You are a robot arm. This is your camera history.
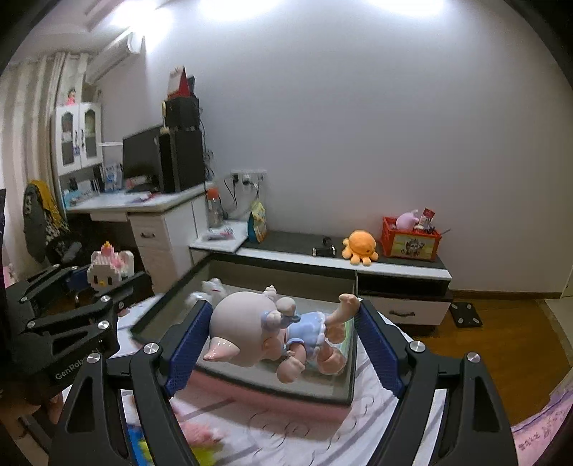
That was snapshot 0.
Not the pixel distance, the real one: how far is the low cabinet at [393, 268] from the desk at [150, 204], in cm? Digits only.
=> 125
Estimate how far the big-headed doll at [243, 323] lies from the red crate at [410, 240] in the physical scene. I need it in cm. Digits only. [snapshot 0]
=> 117
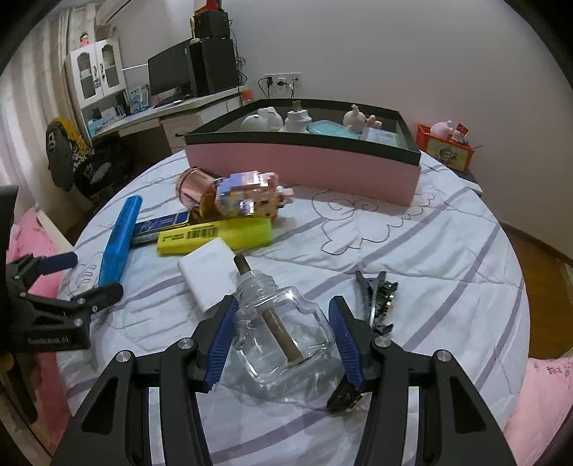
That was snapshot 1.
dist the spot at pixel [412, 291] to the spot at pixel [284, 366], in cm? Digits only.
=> 10
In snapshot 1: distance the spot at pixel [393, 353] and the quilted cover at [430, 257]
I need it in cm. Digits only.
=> 12
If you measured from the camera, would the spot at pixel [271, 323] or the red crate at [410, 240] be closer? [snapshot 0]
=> spot at pixel [271, 323]
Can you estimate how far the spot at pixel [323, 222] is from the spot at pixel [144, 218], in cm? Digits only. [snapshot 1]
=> 19
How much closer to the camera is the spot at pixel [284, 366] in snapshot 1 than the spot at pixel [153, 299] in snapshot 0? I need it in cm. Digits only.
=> 26
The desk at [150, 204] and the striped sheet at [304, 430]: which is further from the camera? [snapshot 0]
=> desk
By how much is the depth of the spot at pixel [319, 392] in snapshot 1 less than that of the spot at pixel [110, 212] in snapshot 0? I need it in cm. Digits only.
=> 97
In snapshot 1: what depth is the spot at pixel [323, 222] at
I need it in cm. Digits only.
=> 19
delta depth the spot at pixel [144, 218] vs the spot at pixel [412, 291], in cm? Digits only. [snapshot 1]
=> 8
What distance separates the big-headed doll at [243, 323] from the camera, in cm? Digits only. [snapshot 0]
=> 9
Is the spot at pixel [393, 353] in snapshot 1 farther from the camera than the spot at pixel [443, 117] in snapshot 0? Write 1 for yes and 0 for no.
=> 0
